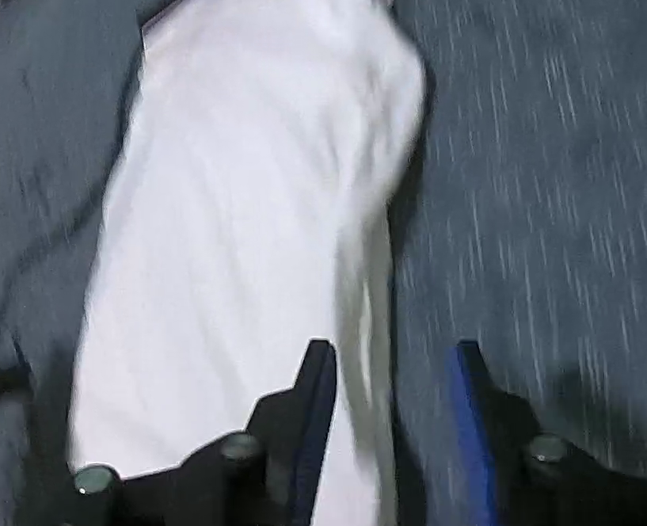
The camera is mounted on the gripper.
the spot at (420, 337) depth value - 7.8 in
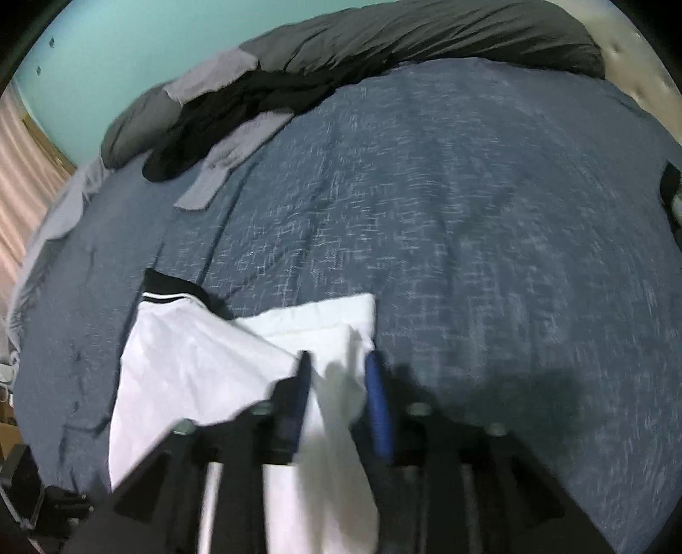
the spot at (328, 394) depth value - 5.1 in
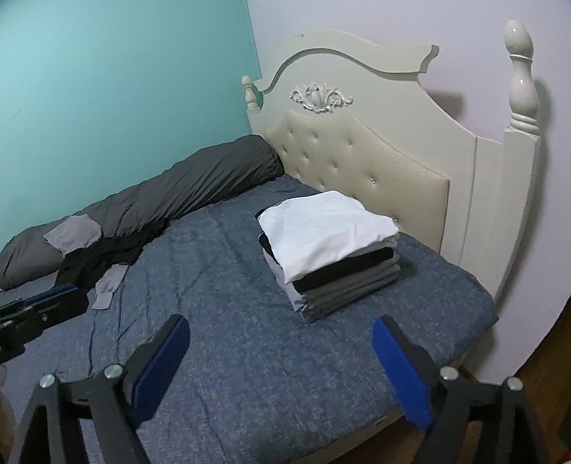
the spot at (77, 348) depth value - 21.5 in
